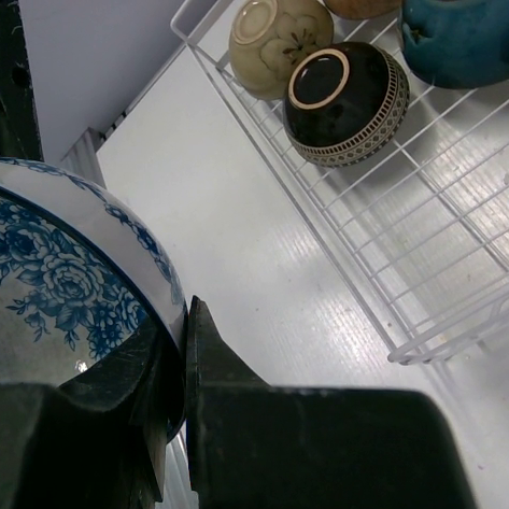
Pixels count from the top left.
<question>Tell me if the dark bowl at (344, 102) would slide into a 0.2 metres opening without touching the sides.</question>
<answer>yes</answer>
<question>Which is closer: the dark bowl at (344, 102), the dish rack at (382, 259)?</question>
<answer>the dark bowl</answer>
